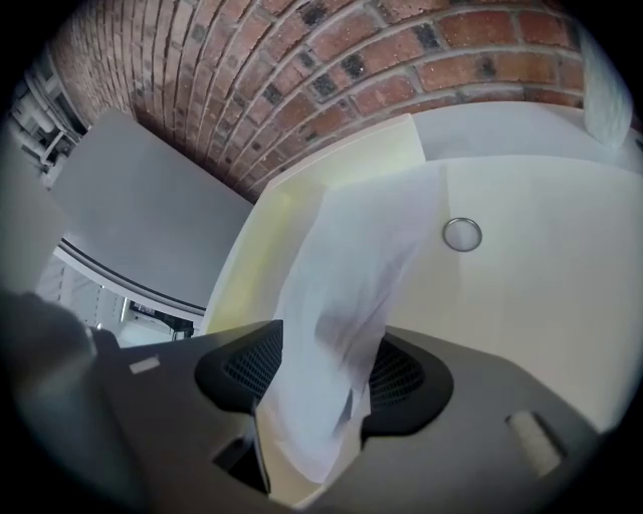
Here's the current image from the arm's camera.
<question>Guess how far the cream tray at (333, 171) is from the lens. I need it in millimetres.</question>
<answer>183 mm.</answer>
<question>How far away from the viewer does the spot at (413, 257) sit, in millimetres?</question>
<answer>109 mm.</answer>
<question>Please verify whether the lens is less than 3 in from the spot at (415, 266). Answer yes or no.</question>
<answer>No.</answer>
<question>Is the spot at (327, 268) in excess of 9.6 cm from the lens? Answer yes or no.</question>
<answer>Yes.</answer>
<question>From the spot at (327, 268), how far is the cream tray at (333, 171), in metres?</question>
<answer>0.125 m.</answer>
